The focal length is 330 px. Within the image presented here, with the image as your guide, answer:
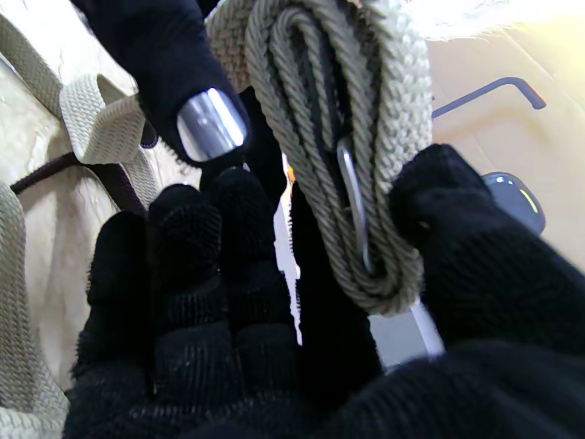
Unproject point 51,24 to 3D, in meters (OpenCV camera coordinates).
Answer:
(-0.263, -0.214, 0.336)

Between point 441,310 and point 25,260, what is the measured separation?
0.271 m

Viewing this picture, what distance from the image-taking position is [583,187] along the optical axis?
1.160ft

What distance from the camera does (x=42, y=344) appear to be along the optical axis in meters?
0.215

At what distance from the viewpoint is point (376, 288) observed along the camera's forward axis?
101 mm

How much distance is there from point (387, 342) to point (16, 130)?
0.409 m

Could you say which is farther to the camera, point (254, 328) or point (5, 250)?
point (5, 250)

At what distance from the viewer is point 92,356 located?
0.082 meters

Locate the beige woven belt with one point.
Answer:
(359, 152)

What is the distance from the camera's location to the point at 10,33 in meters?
0.250

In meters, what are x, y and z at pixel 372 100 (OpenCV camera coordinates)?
(0.021, -0.032, 0.091)

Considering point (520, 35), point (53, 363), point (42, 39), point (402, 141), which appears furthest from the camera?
point (520, 35)

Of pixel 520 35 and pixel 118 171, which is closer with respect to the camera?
pixel 118 171

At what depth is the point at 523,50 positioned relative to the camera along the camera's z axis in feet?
1.494

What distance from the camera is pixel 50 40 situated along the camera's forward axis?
0.327m

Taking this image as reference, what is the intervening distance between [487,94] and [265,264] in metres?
0.464

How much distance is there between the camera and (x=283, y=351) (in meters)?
0.088

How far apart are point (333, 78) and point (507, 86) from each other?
0.447 m
